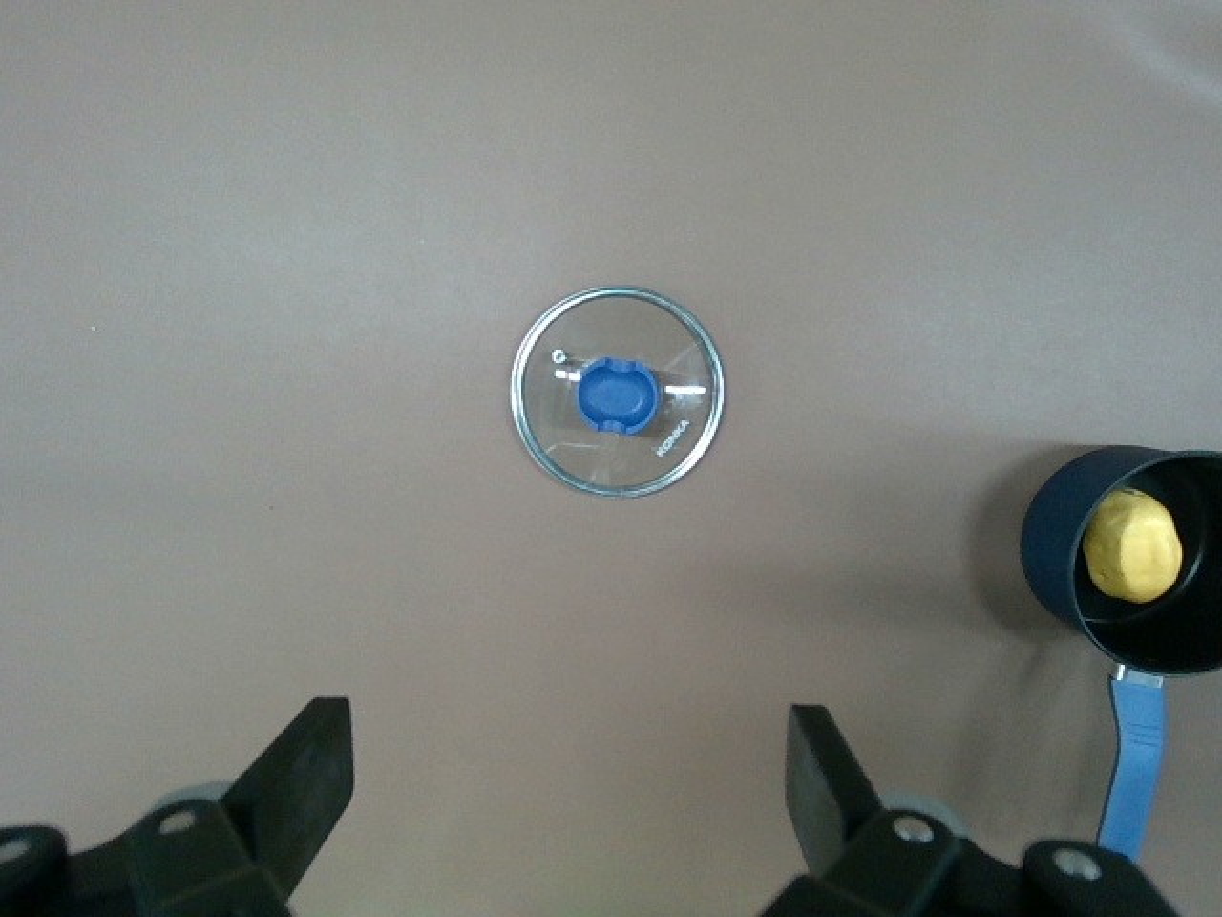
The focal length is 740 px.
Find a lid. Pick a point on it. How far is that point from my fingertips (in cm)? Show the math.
Where the fingertips would meet: at (570, 746), depth ≈ 16.4 cm
Lid: at (617, 390), depth ≈ 55.4 cm
Ahead = object depth − fingertip depth = 55.4 − 16.4 = 39.0 cm
Right of the fingertips ≈ 1.1 cm
Down from the fingertips ≈ -11.9 cm
Straight-line distance = √(ahead² + right² + down²) = √(39.0² + 1.1² + (-11.9)²) = 40.8 cm
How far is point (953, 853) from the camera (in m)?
0.10
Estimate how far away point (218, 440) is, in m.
0.62
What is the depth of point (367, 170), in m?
0.59
